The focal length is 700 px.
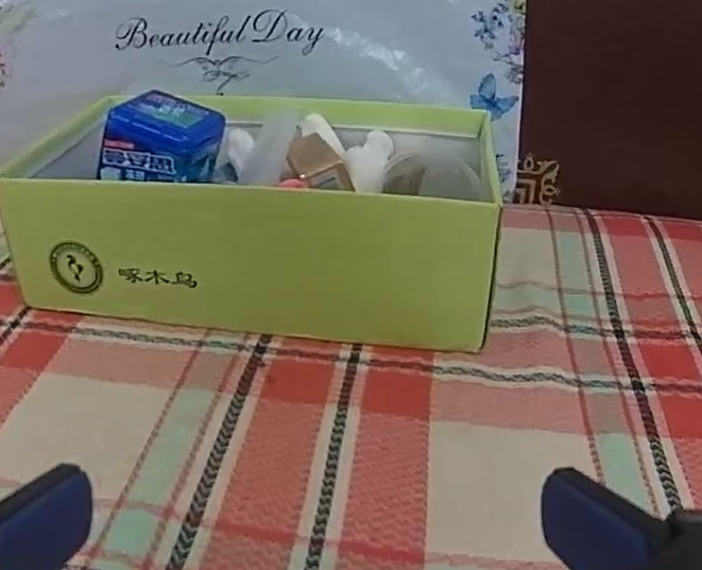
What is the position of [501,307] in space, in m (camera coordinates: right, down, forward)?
(0.089, 0.013, 0.409)

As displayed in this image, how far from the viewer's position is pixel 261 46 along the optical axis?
520 mm

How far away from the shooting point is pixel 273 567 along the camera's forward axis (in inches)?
9.57

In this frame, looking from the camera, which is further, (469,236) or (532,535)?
(469,236)

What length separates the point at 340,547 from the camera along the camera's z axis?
0.253 m

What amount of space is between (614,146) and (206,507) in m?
0.423

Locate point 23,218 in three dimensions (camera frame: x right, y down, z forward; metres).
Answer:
(-0.182, -0.038, 0.360)

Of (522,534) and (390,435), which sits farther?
(390,435)

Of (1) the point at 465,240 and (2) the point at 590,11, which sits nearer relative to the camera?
(1) the point at 465,240

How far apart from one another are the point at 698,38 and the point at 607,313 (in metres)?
0.250

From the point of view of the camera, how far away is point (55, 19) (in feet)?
1.706

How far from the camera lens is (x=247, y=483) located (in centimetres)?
28.1

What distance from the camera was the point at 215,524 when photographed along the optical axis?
260 mm

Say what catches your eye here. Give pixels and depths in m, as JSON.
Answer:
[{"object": "blue packet", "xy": [162, 142], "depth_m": 0.352}, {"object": "light green cardboard box", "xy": [252, 279], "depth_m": 0.360}]

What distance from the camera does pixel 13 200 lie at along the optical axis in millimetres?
356

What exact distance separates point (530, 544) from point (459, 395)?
9.7 cm

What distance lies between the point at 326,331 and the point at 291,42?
0.257 metres

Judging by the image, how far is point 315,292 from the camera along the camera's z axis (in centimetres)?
36.0
